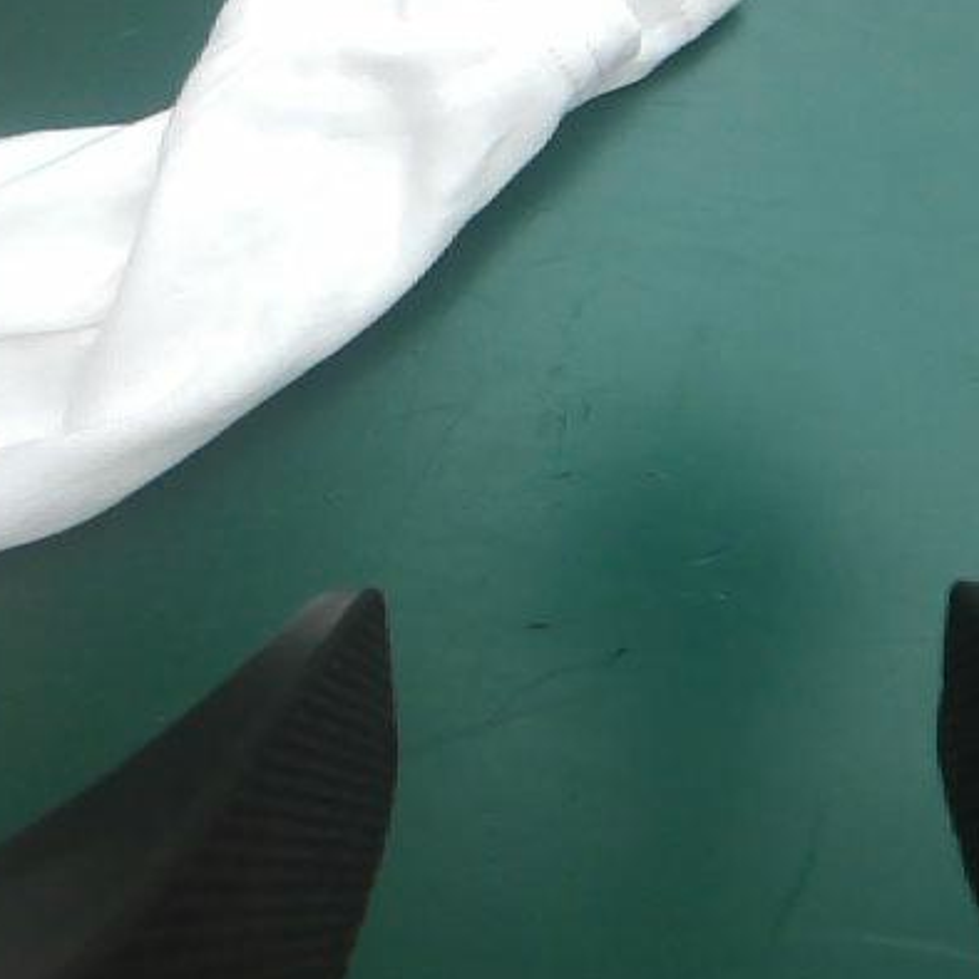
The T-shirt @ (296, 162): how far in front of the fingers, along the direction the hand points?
Something like 18.2 centimetres.
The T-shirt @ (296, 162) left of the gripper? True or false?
True.
